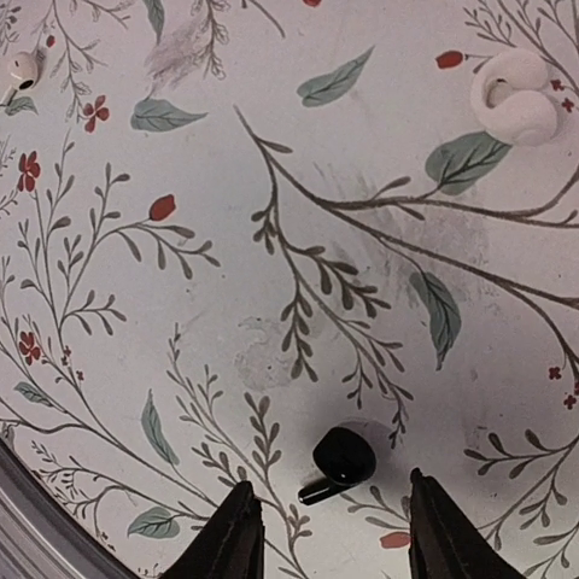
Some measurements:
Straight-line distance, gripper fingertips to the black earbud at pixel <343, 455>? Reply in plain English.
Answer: The fingertips are 0.8 inches from the black earbud at pixel <343, 455>.
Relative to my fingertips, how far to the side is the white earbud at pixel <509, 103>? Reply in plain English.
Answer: About 1.8 inches right.
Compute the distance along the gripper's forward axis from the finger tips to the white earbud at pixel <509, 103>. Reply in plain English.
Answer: It's 1.6 inches.
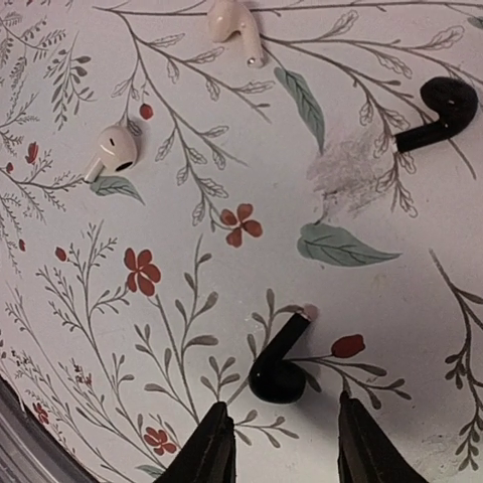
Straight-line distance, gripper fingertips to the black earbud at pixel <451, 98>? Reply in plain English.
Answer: The fingertips are 4.2 inches from the black earbud at pixel <451, 98>.
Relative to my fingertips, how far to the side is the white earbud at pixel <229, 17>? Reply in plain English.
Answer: About 0.8 inches left.
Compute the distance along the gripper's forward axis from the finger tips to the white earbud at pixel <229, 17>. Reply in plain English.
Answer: It's 2.6 inches.
